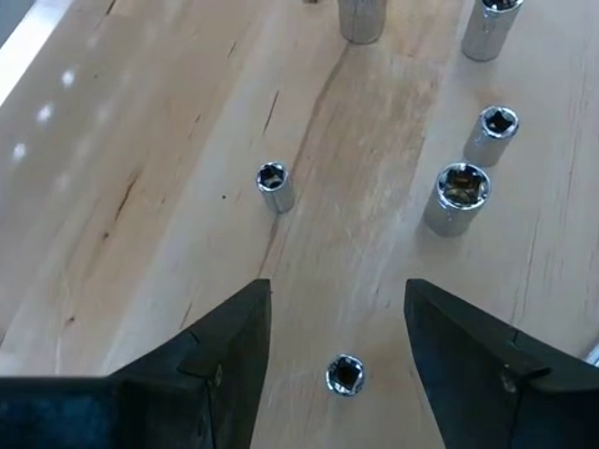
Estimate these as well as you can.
Relative to the camera, point [260, 418] sits at a depth of 13 cm.
Relative to the camera, point [399, 79] sits at a depth of 17 cm.
Relative to the camera, point [559, 167] sits at a depth of 15 cm.
